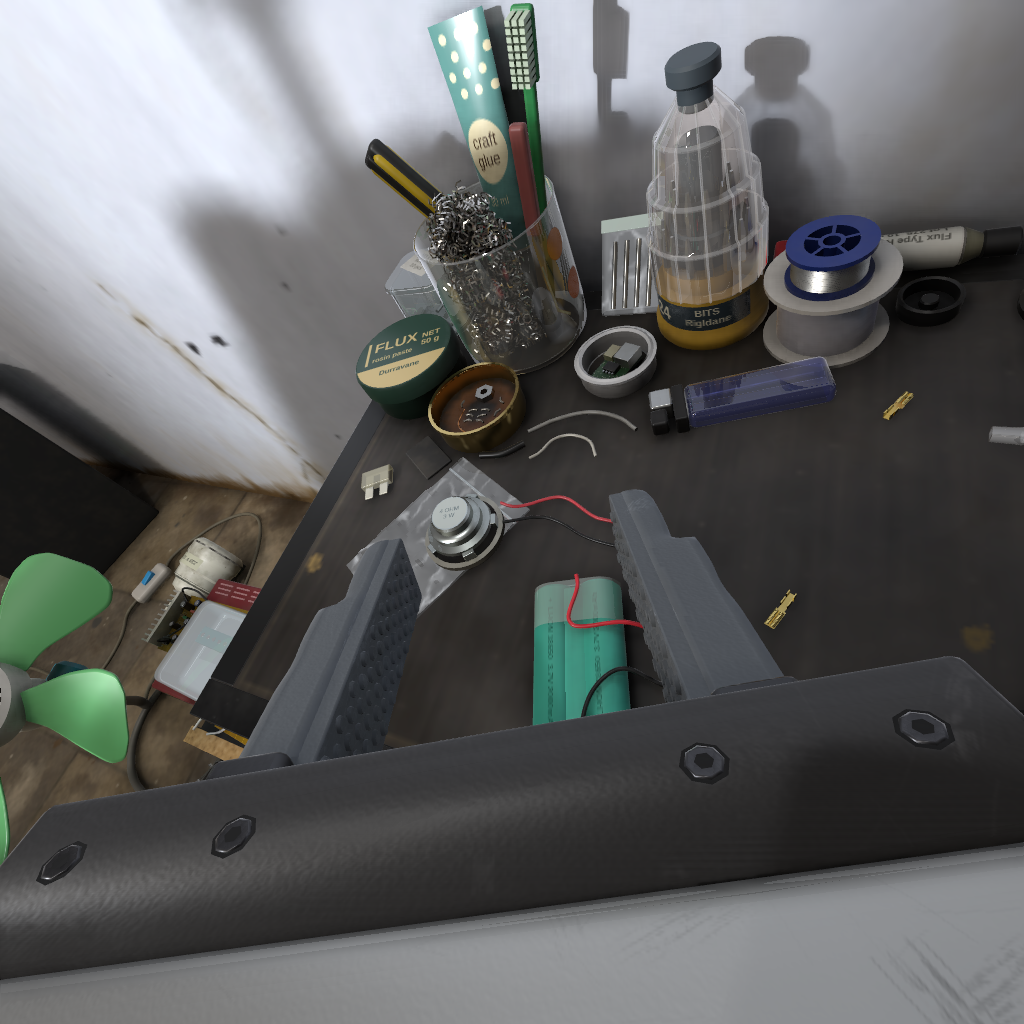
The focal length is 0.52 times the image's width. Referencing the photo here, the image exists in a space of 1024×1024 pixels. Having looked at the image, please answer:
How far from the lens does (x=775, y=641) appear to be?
0.21 m

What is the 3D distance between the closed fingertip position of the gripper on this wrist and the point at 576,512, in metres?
0.12

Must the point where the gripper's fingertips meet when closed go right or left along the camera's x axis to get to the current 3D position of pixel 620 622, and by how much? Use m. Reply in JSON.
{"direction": "right", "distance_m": 0.042}

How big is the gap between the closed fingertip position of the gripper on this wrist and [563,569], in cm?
10.5

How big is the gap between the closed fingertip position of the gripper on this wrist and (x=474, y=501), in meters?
0.12

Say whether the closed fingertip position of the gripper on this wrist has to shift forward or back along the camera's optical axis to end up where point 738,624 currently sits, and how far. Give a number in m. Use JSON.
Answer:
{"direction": "back", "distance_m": 0.063}

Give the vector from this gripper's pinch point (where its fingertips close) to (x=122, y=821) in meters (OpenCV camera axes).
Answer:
(-0.046, 0.027, -0.087)

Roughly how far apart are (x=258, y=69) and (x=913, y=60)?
0.33 meters

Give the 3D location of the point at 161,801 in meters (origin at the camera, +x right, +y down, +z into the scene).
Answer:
(-0.042, 0.035, 0.067)

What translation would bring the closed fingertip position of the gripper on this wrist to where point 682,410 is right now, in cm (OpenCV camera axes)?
(8.2, -5.9, 11.4)

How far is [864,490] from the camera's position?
22.5 centimetres

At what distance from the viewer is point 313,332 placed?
494 millimetres

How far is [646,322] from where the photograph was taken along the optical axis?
1.068 ft

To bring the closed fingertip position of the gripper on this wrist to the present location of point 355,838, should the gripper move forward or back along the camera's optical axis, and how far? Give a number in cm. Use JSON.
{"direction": "back", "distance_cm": 9.6}

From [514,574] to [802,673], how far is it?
0.12 m

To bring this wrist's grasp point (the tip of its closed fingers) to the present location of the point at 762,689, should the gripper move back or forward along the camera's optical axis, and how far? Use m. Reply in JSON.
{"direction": "back", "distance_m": 0.091}

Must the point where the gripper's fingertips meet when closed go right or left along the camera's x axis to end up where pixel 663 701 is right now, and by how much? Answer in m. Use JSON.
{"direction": "right", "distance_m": 0.057}

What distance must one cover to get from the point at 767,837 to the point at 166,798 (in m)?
0.07

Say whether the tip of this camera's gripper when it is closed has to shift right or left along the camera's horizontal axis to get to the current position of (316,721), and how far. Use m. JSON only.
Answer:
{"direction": "left", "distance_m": 0.033}

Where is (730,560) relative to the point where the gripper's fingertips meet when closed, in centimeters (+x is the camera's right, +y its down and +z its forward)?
(9.1, 1.0, 7.6)
